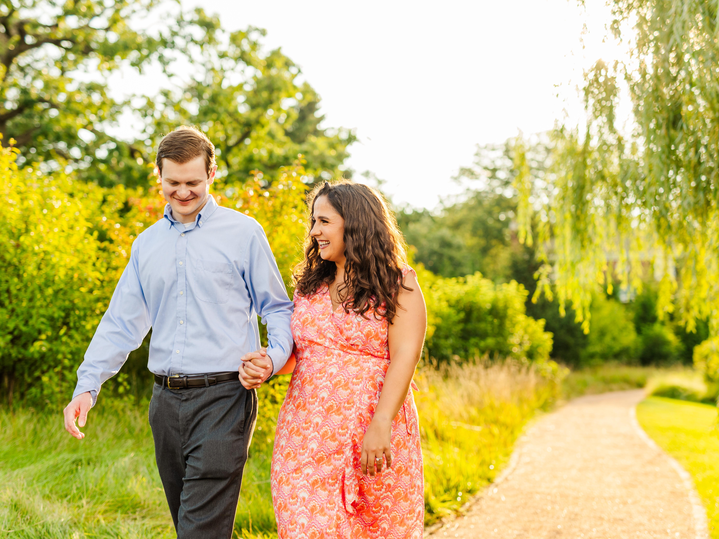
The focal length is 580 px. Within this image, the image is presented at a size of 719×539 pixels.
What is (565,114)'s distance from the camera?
531cm

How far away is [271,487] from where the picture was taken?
7.56 ft

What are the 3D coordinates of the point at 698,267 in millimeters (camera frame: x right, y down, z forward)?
(2981, -15, 5114)

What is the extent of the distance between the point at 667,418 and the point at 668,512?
6232 millimetres

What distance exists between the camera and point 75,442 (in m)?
4.91

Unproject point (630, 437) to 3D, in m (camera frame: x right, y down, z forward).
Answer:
(4.05, 2.51, 8.69)

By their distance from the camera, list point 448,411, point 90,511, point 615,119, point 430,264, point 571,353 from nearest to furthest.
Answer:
point 90,511, point 615,119, point 448,411, point 571,353, point 430,264

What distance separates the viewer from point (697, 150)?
4385mm

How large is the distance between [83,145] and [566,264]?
973 cm

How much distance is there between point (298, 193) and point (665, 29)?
3.26m

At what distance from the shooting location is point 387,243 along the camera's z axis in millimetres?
2414

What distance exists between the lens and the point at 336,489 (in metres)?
2.22

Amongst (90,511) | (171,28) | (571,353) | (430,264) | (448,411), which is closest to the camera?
(90,511)

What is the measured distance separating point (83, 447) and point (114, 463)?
1.85 ft

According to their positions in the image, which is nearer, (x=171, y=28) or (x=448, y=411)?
(x=448, y=411)

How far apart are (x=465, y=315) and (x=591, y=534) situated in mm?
9370

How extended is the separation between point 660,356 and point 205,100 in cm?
1877

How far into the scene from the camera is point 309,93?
41.9 feet

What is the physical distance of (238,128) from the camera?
12006 mm

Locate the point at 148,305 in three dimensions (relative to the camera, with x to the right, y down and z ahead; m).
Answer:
(-0.89, 0.15, 2.46)

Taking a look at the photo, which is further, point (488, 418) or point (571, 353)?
point (571, 353)

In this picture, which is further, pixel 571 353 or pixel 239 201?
pixel 571 353

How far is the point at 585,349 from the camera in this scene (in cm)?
1908
